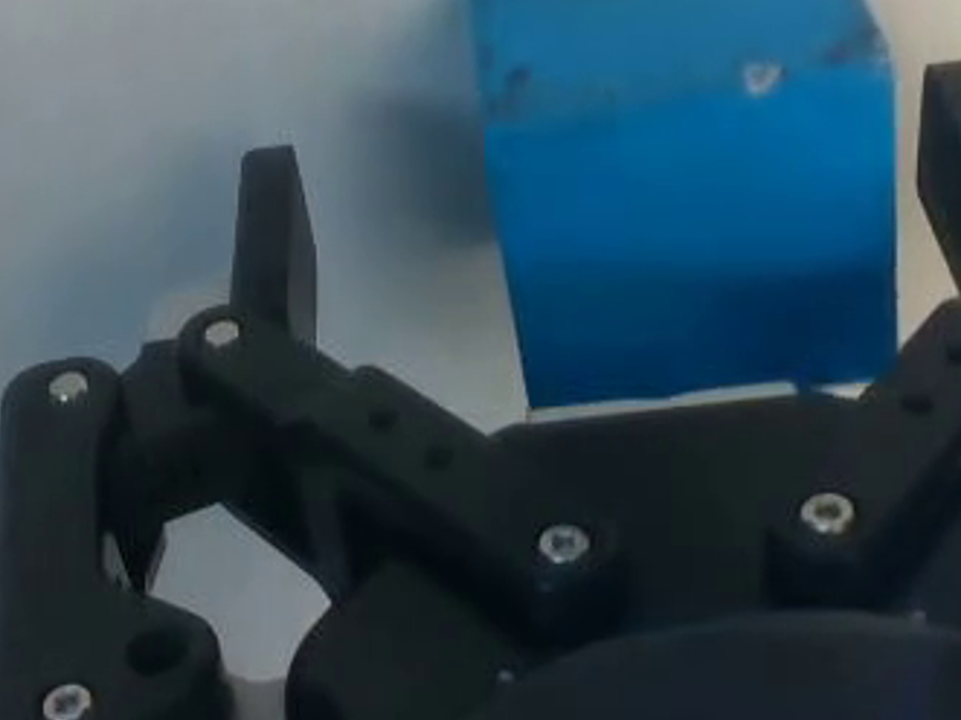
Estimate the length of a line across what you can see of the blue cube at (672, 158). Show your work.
Real size ≈ 5.0 cm
Edge pixels: (485, 180), (895, 133)
Size in the image = sqrt((895 - 485)^2 + (180 - 133)^2) = 413 px
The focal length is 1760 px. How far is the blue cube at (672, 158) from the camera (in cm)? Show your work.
Distance = focal length * real size / size in the image = 1760 * 5.0 / 413 = 21.3 cm
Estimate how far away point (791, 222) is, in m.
0.22
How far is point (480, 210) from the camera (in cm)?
28.0
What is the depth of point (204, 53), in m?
0.26
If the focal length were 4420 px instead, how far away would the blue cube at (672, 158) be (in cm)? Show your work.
Distance = focal length * real size / size in the image = 4420 * 5.0 / 413 = 53.5 cm
